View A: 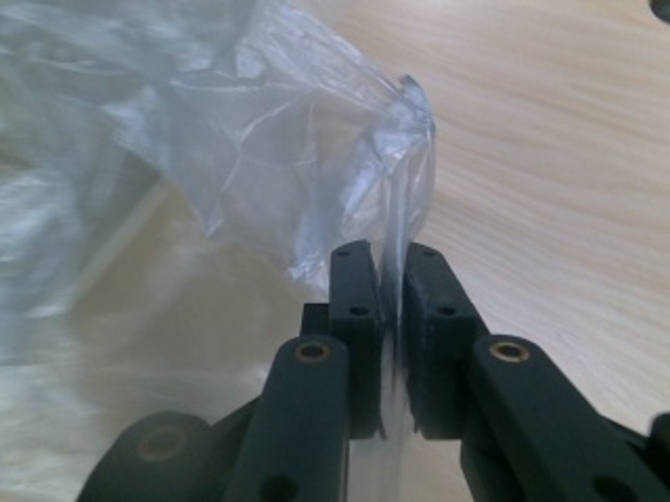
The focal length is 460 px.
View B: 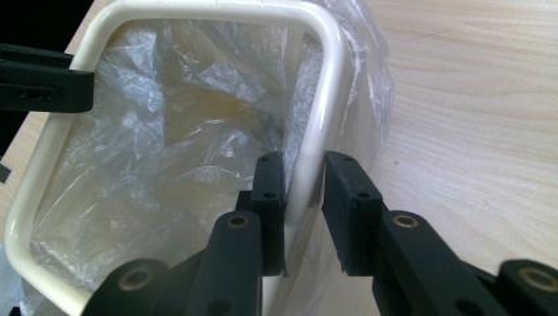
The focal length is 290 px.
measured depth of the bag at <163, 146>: 7.8 inches.
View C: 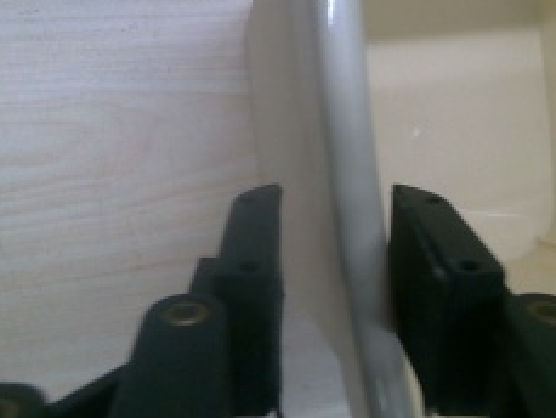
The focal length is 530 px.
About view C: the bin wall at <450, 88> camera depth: 9.9 inches.
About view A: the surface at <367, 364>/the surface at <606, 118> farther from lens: The surface at <606, 118>.
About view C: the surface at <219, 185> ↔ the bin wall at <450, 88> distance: 4.7 inches.
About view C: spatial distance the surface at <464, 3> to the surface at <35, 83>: 7.8 inches.
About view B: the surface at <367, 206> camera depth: 2.9 inches.
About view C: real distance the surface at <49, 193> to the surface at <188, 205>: 2.2 inches.
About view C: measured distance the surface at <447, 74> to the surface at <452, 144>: 1.3 inches.
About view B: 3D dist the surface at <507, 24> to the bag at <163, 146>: 12.0 inches.
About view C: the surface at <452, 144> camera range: 10.0 inches.
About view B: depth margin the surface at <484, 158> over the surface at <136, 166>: 1.4 inches.
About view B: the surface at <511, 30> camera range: 9.7 inches.
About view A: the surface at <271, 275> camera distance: 9.8 inches.
